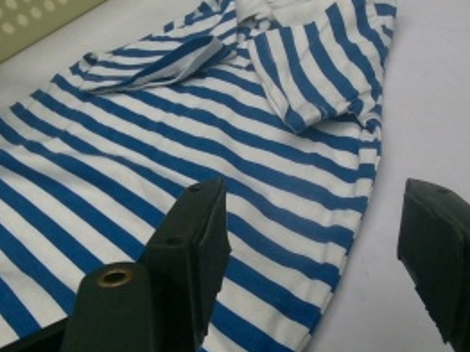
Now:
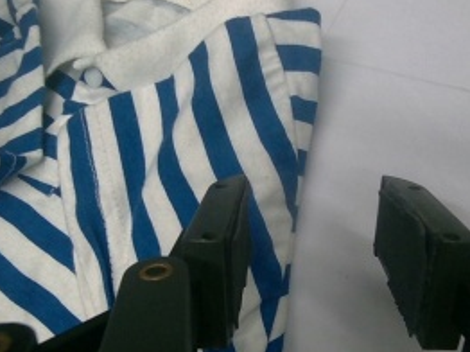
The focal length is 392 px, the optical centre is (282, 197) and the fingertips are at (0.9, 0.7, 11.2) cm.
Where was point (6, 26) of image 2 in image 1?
[207, 7]
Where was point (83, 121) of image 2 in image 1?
[265, 38]
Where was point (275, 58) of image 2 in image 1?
[373, 8]
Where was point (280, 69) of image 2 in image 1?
[375, 14]
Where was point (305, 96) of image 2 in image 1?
[388, 26]
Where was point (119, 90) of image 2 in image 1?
[284, 26]
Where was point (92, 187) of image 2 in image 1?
[272, 62]
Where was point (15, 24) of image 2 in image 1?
[216, 4]
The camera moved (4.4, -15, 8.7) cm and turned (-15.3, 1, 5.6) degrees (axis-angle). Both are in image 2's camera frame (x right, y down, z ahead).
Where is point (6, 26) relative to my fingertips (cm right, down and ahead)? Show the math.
In image 1: (207, 7)
Lens distortion: small
Without the rotation = (207, 7) rotated by (15.3, -1, -5.6) degrees = (157, -136)
Disparity in y = -136 - 26 = -162 px
Pixels from centre = -136 - 197 = -333 px
Depth = (focal length × move down - pixels from centre × move ahead) / disparity = (392 × (-15) - (-333) × 8.7) / (-162) = (-5880 - (-2897.1)) / (-162) = -2982.9 / (-162) = 18.4 cm
Right of the camera ≈ -13.1 cm
Down from the camera ≈ -8.1 cm
From the fingertips = (right, down, depth) - fingertips = (-13.1, -8.1, 18.4) - (0.9, 0.7, 11.2) = (-14.0, -8.8, 7.2) cm
If I closed now, would that point be between the fingertips? no
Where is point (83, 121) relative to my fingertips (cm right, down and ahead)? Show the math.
In image 1: (265, 38)
Lens distortion: small
Without the rotation = (265, 38) rotated by (15.3, -1, -5.6) degrees = (231, -99)
Disparity in y = -99 - 121 = -220 px
Pixels from centre = -99 - 197 = -296 px
Depth = (focal length × move down - pixels from centre × move ahead) / disparity = (392 × (-15) - (-296) × 8.7) / (-220) = (-5880 - (-2575.2)) / (-220) = -3304.8 / (-220) = 15.0 cm
Right of the camera = (x - centre x) × depth / focal length = (83 - 282) × 15.0 / 392 = -7.6 cm
Down from the camera = (y - centre y) × depth / focal length = (121 - 197) × 15.0 / 392 = -2.9 cm
From the fingertips = (right, down, depth) - fingertips = (-7.6, -2.9, 15.0) - (0.9, 0.7, 11.2) = (-8.5, -3.6, 3.8) cm
If I closed now, would that point be between the fingertips? no
